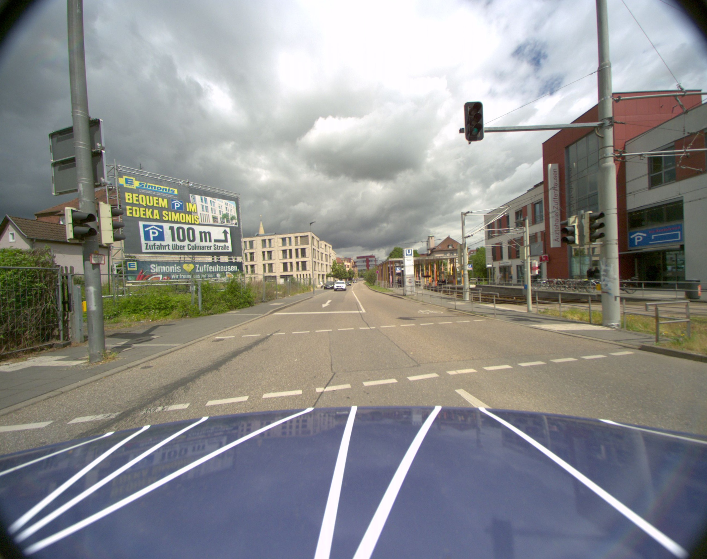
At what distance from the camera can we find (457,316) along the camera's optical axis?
35.6 ft

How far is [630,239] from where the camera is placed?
20.7 metres

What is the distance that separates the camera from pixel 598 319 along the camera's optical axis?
790 centimetres

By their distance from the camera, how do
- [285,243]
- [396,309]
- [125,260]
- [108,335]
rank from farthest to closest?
[285,243]
[125,260]
[396,309]
[108,335]

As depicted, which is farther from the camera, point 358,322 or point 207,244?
point 207,244

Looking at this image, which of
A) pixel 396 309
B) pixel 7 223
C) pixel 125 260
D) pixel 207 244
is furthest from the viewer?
pixel 125 260

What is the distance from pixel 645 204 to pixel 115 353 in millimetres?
32712

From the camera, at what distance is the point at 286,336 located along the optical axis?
7.61m

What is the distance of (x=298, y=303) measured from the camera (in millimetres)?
17475

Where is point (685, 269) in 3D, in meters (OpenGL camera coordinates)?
(23.24, 0.88, -17.46)

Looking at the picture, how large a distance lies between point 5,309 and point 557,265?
36978mm

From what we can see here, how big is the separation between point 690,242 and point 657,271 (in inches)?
323

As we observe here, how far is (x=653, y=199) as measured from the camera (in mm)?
19067

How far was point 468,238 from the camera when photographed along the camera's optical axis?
1631 cm

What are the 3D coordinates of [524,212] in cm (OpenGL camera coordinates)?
(2310, 947, -3380)

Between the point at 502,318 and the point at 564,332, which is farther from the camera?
the point at 502,318

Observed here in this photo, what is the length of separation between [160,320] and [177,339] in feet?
13.7

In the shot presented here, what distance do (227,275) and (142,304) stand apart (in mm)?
4996

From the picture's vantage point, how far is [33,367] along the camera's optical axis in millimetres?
5159

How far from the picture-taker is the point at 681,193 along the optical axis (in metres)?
17.5

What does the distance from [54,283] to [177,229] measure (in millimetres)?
8775

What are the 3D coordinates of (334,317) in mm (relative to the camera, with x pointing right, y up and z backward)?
(-910, -1566, -11064)

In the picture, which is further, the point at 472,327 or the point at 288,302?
the point at 288,302
